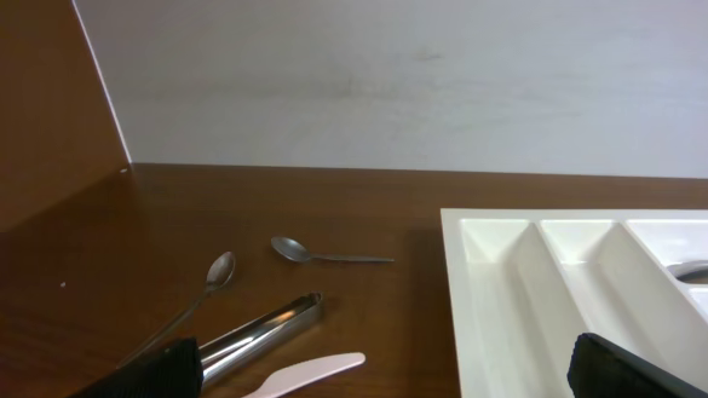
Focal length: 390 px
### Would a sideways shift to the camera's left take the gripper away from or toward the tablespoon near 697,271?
Away from

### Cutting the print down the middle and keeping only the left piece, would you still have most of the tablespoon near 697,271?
No

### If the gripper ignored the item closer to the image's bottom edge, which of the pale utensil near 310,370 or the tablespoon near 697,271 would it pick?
The tablespoon

